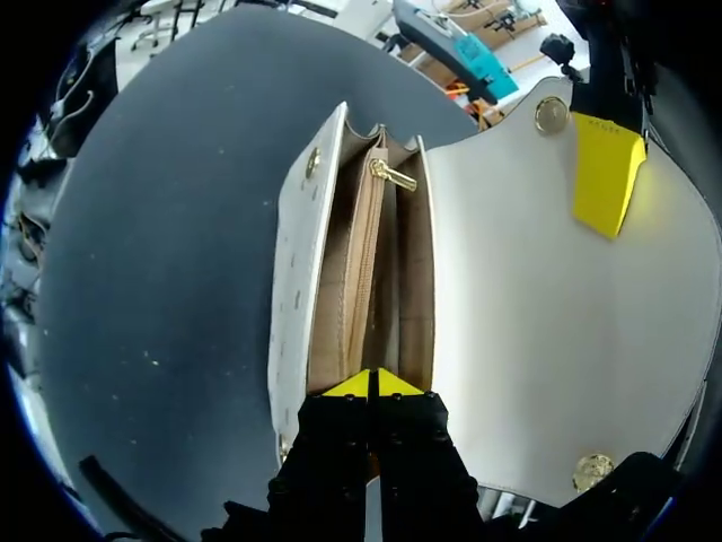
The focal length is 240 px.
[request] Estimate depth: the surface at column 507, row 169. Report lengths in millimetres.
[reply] 98 mm
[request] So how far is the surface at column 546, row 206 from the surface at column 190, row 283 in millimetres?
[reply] 228 mm
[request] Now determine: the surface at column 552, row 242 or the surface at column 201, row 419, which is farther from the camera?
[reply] the surface at column 201, row 419
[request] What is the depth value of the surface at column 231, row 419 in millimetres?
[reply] 143 mm
